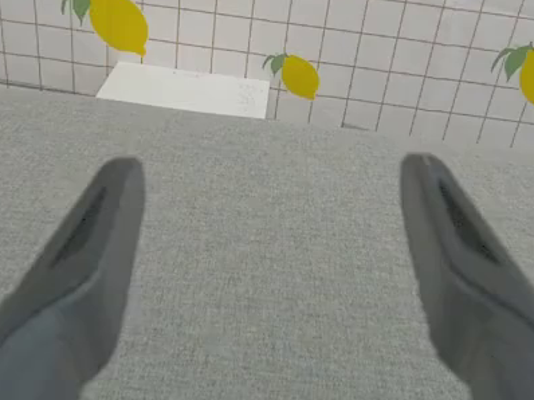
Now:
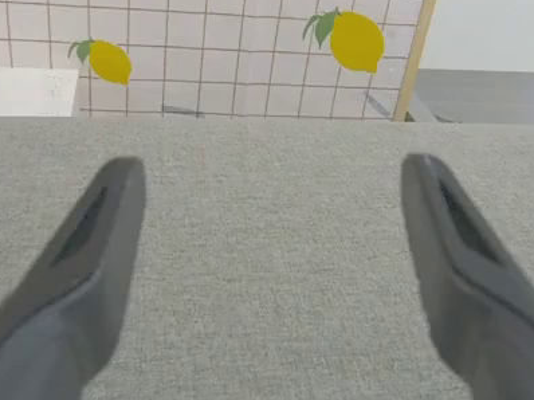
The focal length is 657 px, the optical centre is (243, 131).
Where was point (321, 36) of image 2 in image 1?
[510, 70]
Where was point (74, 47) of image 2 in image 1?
[269, 60]
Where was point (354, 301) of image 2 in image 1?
out of view
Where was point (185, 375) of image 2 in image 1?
hidden
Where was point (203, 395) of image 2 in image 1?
hidden
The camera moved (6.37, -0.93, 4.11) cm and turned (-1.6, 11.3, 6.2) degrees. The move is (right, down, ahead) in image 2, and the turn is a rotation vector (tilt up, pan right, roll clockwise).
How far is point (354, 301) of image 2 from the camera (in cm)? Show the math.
Same point in image 1: out of view, so can't triangulate
Depth ≈ 25.7 cm
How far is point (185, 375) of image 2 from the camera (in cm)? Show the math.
Same point in image 1: hidden, so can't triangulate
Depth ≈ 21.9 cm
